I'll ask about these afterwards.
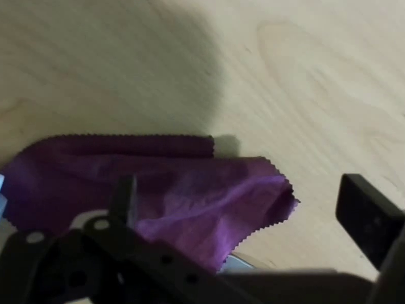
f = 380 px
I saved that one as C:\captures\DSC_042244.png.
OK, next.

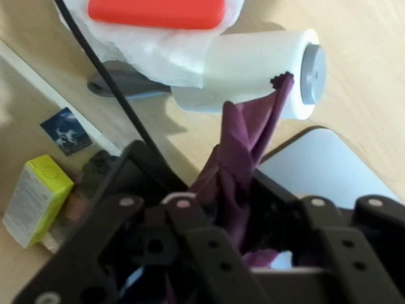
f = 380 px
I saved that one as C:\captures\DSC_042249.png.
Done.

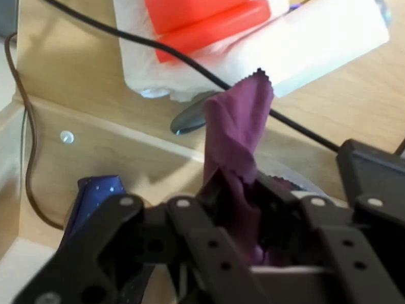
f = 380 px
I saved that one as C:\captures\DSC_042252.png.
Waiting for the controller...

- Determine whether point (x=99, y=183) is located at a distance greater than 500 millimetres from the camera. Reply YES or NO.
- NO
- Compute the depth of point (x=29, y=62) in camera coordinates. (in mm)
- 432 millimetres
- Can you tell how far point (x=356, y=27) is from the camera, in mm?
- 355 millimetres
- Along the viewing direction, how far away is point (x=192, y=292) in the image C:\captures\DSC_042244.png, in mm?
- 80 millimetres
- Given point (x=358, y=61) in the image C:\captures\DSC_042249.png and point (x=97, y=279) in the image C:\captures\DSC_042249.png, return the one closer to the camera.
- point (x=97, y=279) in the image C:\captures\DSC_042249.png
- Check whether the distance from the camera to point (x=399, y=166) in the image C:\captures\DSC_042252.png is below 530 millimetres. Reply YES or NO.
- YES
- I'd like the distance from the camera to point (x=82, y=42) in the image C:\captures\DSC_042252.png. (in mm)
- 413 millimetres
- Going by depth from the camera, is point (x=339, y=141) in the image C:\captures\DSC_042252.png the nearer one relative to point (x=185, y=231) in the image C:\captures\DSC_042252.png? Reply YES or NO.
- NO
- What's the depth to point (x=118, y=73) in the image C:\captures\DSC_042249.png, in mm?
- 364 millimetres
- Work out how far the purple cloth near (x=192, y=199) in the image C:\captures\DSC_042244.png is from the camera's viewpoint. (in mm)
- 247 millimetres
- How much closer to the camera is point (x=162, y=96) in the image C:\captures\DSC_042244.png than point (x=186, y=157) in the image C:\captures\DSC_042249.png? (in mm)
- 211 millimetres
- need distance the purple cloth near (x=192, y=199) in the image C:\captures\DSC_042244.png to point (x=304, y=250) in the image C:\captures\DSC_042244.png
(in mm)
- 105 millimetres
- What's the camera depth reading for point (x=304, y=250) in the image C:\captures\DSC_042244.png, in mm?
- 293 millimetres
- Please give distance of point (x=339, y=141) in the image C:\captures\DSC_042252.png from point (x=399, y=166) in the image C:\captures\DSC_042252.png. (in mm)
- 205 millimetres
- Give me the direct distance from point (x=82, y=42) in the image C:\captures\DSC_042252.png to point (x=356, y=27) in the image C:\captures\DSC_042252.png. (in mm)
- 280 millimetres
